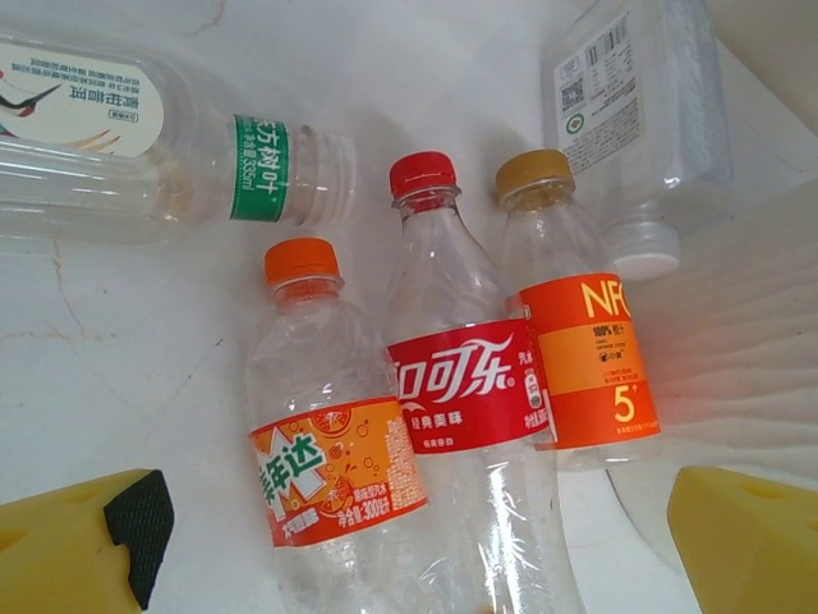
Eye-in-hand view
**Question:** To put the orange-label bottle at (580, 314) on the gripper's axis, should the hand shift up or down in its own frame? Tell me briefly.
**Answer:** Move the gripper down.

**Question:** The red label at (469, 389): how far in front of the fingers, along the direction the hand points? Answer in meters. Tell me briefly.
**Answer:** Roughly 0.088 m.

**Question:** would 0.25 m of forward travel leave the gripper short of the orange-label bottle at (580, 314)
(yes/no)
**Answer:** No.

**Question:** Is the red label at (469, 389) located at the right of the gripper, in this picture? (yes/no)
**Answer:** Yes.

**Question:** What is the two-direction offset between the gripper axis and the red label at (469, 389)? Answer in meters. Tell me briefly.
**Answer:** You'd move 0.020 m right and 0.038 m down.

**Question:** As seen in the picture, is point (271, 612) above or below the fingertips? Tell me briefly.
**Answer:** Point (271, 612) appears below the fingertips in the picture.

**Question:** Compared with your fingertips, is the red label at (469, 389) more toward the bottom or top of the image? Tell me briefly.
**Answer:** The red label at (469, 389) is nearer the top of the image than the fingertips.

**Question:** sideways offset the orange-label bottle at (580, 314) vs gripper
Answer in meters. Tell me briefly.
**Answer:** It comes to 0.074 m right.

